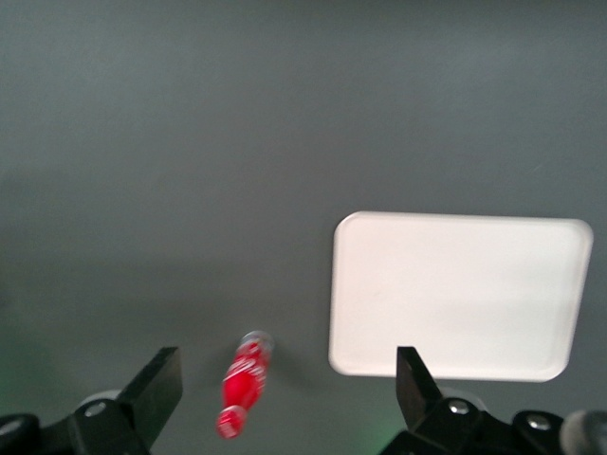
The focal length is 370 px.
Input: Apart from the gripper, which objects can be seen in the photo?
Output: a red bottle and a white tray
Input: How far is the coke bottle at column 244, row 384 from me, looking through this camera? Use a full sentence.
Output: The coke bottle at column 244, row 384 sits 49.5 cm from the camera.
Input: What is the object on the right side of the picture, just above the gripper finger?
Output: a white rectangular tray
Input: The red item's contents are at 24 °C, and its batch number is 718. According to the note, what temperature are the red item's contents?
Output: The contents are at 24 °C.
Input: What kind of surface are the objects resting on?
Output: They are resting on a plain, dark grey surface.
